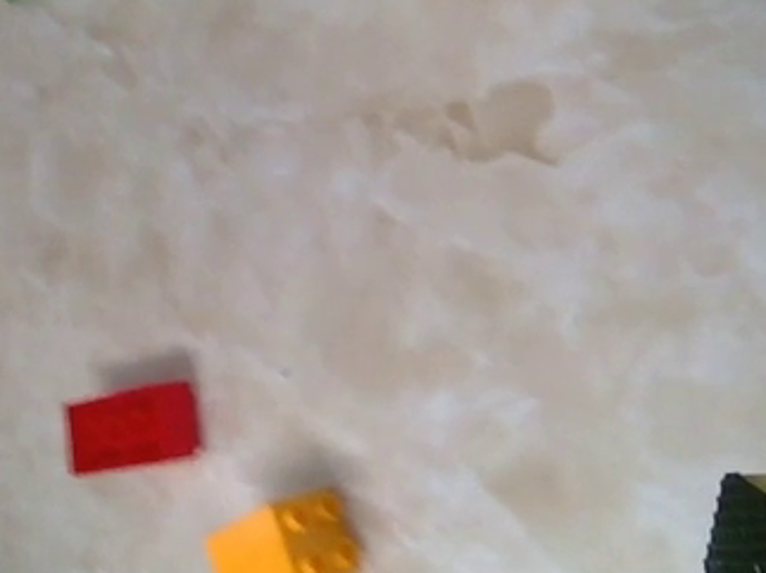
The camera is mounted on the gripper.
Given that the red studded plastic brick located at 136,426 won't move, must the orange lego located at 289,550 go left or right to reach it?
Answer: left
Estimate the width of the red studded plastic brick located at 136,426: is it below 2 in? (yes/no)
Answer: yes
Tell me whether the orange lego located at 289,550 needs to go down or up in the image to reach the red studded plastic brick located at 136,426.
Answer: up
